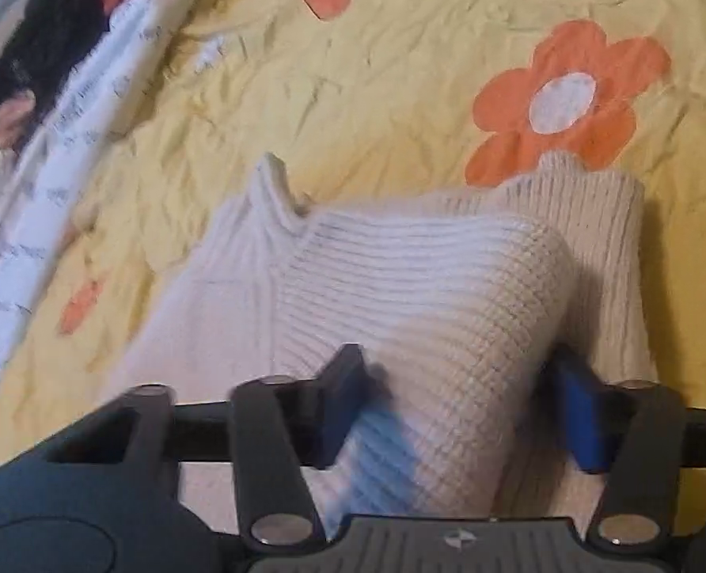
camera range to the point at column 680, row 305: 16.0 cm
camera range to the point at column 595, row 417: 9.3 cm
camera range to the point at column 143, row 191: 50.5 cm
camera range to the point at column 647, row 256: 17.6 cm
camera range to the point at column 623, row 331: 12.4 cm
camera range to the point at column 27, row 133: 90.9 cm
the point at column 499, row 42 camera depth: 28.5 cm
